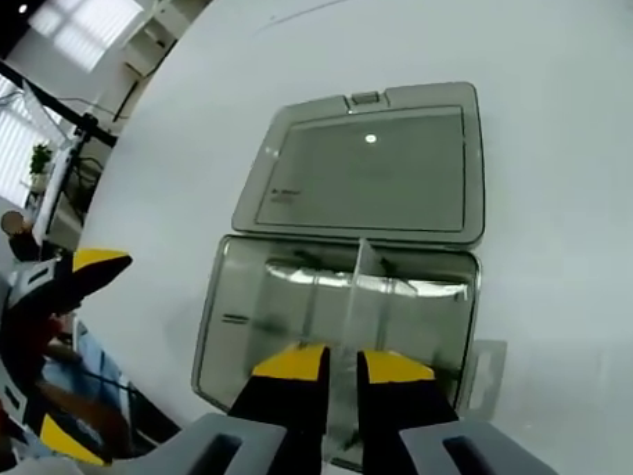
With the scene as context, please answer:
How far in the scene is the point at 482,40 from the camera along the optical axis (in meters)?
0.192

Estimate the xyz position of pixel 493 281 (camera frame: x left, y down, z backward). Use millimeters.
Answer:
(-100, 27, -145)

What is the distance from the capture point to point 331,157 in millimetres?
198

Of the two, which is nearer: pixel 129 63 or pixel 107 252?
pixel 107 252

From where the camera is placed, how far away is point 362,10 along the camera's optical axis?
0.289 metres

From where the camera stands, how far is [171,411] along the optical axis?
238mm

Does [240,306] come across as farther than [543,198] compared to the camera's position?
Yes

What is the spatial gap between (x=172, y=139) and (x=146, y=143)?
0.393 ft

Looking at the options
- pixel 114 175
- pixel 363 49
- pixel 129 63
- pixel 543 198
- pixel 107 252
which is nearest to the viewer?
pixel 543 198

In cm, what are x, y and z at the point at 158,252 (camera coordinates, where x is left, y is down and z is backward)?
(19.1, 2.1, -31.9)

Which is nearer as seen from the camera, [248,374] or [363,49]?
[248,374]

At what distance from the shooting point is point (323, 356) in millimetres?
103

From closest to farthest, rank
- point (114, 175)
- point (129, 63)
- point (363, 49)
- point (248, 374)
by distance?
point (248, 374) < point (363, 49) < point (114, 175) < point (129, 63)

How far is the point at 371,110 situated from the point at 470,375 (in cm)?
18.0

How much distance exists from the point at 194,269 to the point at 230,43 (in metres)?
0.424

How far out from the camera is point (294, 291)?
0.207m

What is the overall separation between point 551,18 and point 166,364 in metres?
0.534

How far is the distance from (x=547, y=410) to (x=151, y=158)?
1.845 feet

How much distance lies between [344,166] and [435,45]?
16.4cm

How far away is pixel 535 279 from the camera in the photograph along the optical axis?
13.2 cm

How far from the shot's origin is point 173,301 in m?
0.277

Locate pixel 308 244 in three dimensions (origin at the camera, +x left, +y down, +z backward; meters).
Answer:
(0.005, 0.004, -0.173)

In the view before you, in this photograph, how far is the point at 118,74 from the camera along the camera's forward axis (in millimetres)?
3375
